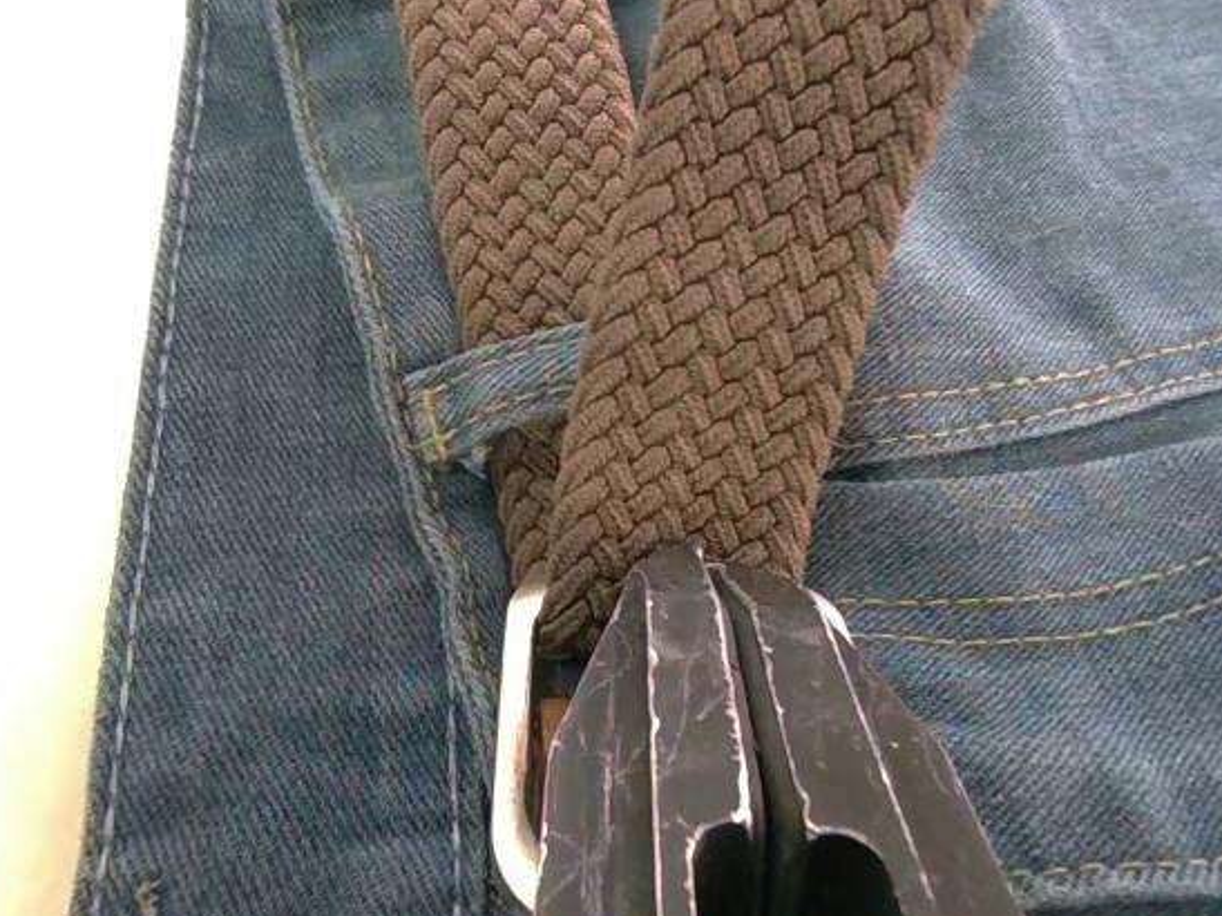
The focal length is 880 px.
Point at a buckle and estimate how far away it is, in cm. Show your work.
Location: (517, 736)
Endpoints: (514, 896), (523, 579)
Size in pixels = √((523 − 514)² + (896 − 579)²) = 317 px
True size ≈ 3.3 cm
Depth = focal length × true size ÷ size in pixels = 880 × 3.3 ÷ 317 = 9.2 cm
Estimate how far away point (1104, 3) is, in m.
0.18
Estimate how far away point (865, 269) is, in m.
0.09
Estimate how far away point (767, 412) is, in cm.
9.5
